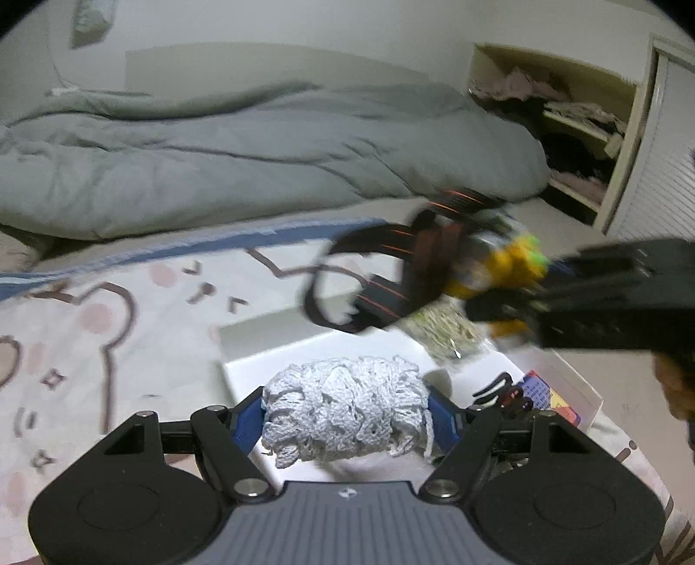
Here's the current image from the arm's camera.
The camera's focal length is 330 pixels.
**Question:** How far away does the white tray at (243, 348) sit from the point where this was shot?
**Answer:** 311 millimetres

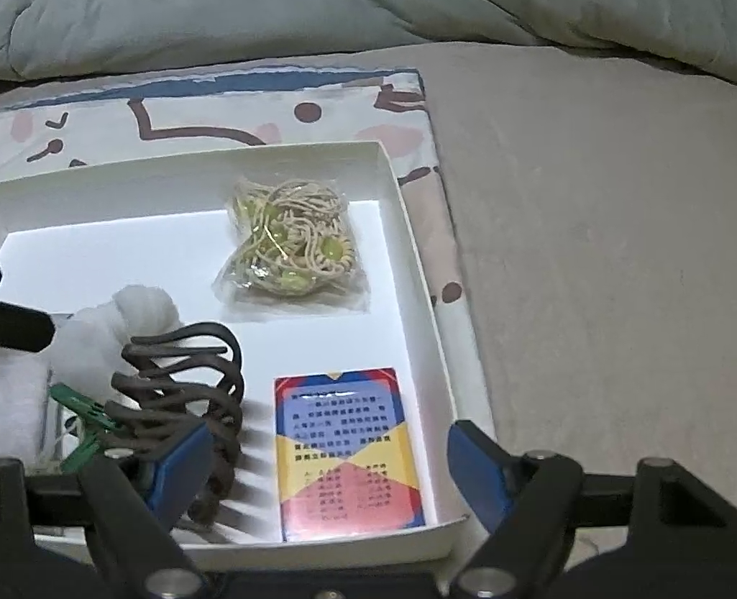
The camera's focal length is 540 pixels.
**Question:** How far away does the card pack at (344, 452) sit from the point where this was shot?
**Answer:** 228 millimetres

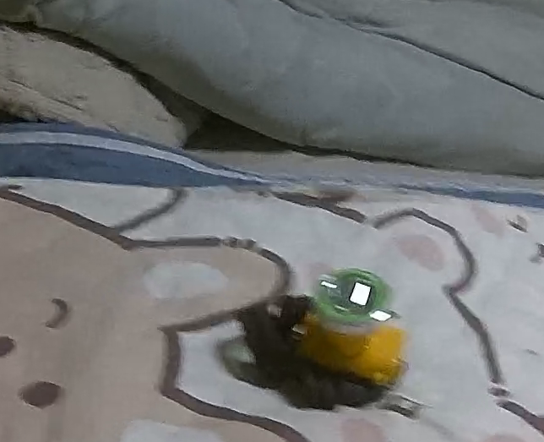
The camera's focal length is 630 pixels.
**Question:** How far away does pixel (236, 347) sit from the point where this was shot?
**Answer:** 437 millimetres

